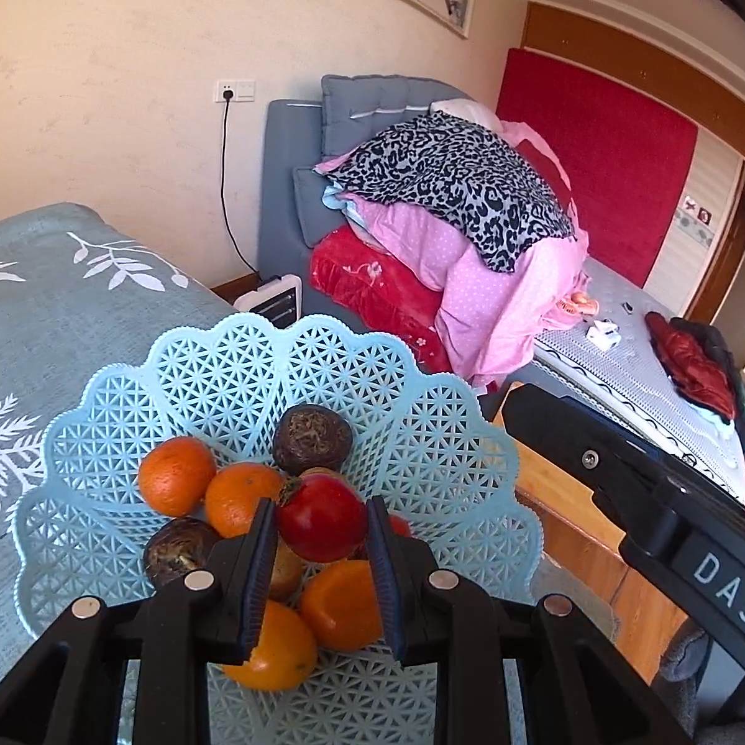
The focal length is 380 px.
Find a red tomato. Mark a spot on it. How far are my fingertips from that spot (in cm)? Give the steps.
Where the fingertips would meet: pixel (320, 510), depth ≈ 13.1 cm
Red tomato: pixel (319, 514), depth ≈ 10.8 cm
Ahead = object depth − fingertip depth = 10.8 − 13.1 = -2.3 cm
Right of the fingertips ≈ 0.0 cm
Down from the fingertips ≈ -0.5 cm
Total distance = √(ahead² + right² + down²) = √((-2.3)² + 0.0² + (-0.5)²) = 2.4 cm
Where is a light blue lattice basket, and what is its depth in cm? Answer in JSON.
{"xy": [440, 466], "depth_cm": 18.1}
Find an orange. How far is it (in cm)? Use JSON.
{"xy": [285, 654], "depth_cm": 11.2}
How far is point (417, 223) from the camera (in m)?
1.097
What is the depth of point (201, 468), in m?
0.165
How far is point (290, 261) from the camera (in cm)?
148.7
